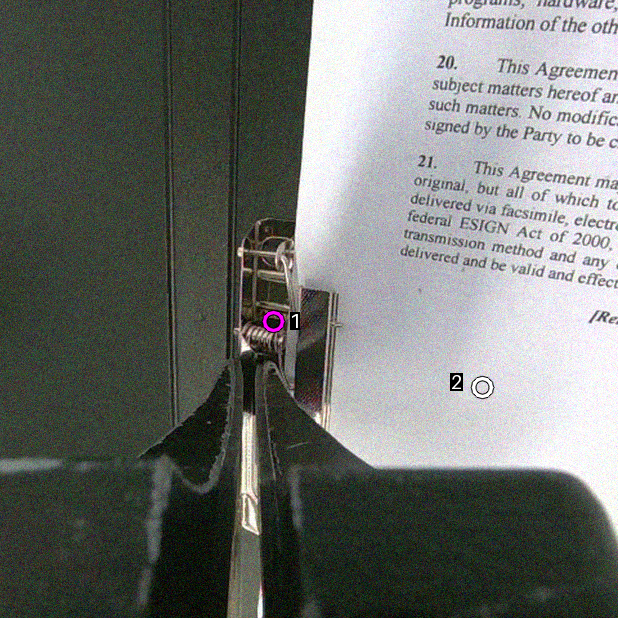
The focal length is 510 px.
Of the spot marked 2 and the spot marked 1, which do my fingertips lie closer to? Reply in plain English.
The hand is nearer to either the spot marked 2 or the spot marked 1, and that one is the spot marked 1.
